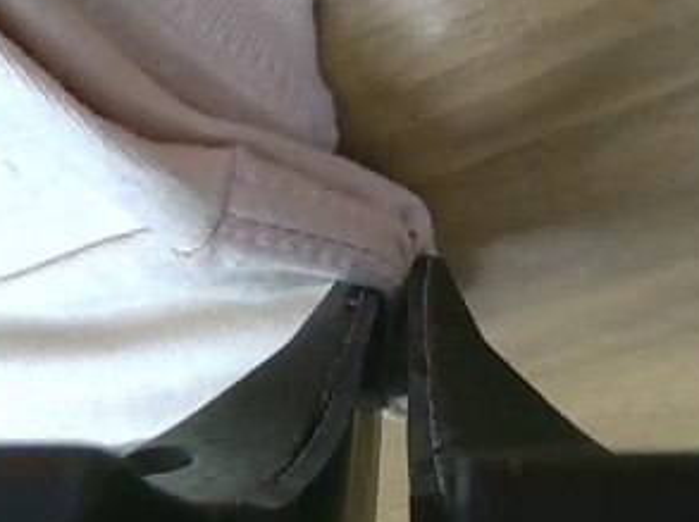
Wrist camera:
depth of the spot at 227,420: 0.09 metres
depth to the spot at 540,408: 0.09 metres
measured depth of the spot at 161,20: 0.13 metres
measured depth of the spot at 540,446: 0.08 metres
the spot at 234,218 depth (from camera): 0.13 metres
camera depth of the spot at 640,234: 0.14 metres
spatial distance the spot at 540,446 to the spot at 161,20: 0.08 metres
